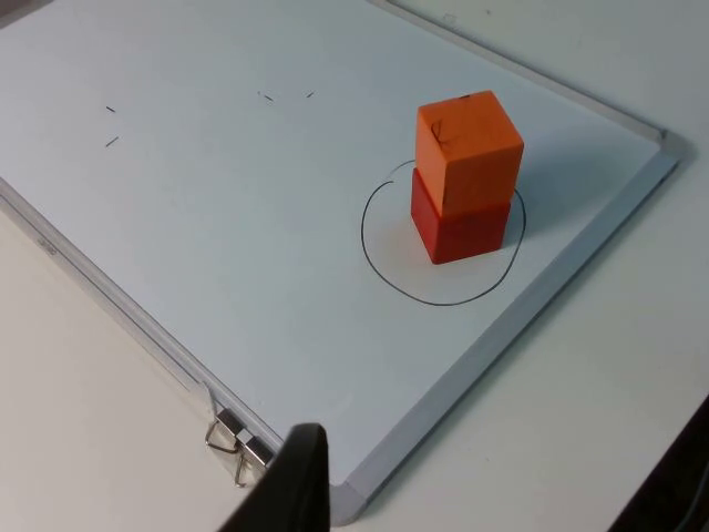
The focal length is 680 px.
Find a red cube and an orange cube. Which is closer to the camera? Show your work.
Red cube: pixel (464, 227), depth: about 45.4 cm
Orange cube: pixel (468, 150), depth: about 40.1 cm
Depths: 40.1 < 45.4
Answer: orange cube
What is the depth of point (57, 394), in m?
0.44
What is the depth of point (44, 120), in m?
0.59
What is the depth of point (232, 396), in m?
0.43
